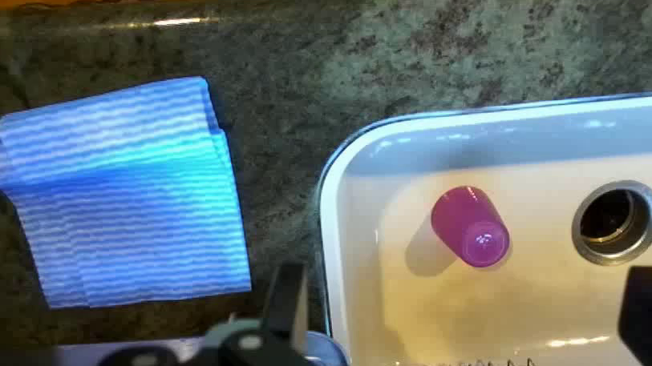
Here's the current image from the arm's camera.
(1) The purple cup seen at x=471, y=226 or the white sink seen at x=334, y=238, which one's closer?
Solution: the white sink
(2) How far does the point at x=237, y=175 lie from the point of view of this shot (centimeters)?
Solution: roughly 44 centimetres
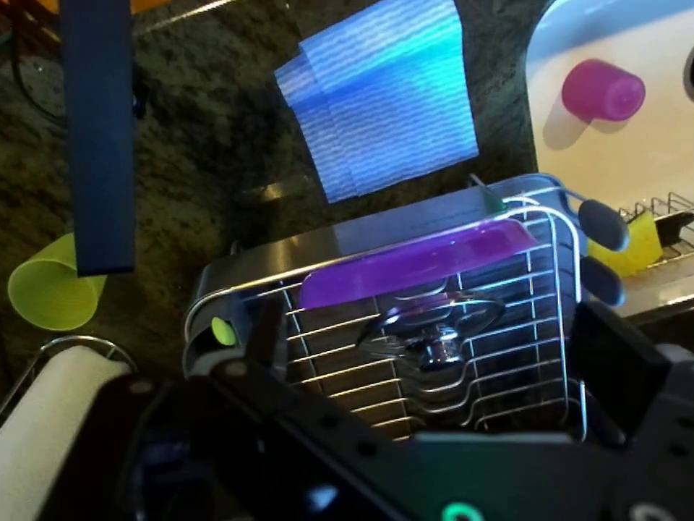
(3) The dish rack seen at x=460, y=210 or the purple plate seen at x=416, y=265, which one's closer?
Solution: the purple plate
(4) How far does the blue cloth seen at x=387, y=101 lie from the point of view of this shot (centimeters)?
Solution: roughly 50 centimetres
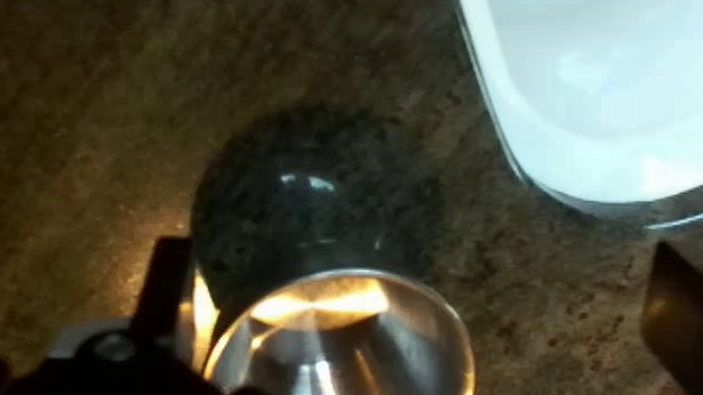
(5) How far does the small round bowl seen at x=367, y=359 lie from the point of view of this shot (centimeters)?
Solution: roughly 31 centimetres
